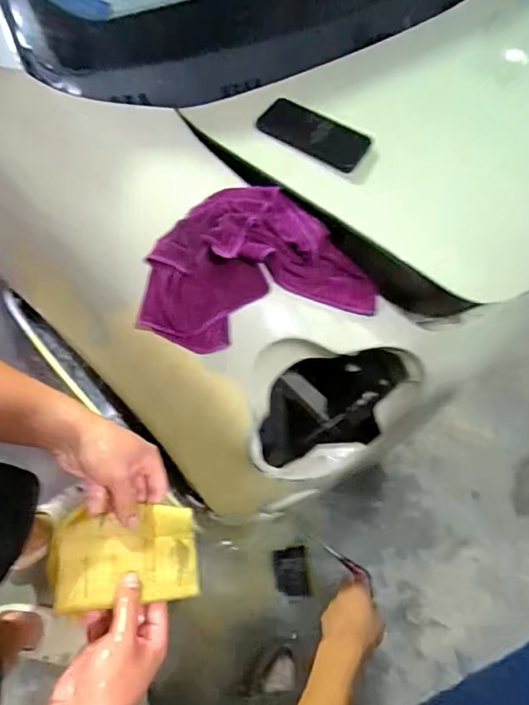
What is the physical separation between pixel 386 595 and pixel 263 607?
0.35m

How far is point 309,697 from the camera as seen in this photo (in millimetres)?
501

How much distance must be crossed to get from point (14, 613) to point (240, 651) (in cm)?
52.7

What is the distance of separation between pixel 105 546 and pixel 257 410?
247 millimetres

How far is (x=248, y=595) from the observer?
3.910 feet

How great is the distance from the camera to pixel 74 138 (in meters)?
0.59

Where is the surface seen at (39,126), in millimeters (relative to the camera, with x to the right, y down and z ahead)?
(-288, -289, 574)

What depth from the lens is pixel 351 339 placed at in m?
0.57

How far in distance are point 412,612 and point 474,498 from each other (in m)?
0.39

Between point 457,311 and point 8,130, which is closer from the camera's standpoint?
point 8,130

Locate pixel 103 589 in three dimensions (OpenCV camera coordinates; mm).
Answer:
(-161, 238, 450)

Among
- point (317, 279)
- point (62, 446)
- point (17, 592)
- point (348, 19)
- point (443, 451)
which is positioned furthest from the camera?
point (443, 451)

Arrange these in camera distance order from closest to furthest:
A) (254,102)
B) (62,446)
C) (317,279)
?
(62,446), (317,279), (254,102)

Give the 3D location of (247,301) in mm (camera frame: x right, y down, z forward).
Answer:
(-21, -63, 552)

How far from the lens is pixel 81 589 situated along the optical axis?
449 mm

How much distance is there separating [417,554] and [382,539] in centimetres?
10.8

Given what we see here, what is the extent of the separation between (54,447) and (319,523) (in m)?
0.99

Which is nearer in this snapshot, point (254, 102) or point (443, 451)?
point (254, 102)

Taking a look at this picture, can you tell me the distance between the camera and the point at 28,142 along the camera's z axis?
1.900 feet

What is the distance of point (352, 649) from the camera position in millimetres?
543

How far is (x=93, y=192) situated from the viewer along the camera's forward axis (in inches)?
24.64

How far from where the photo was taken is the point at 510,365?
5.154ft

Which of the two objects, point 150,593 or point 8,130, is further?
point 8,130
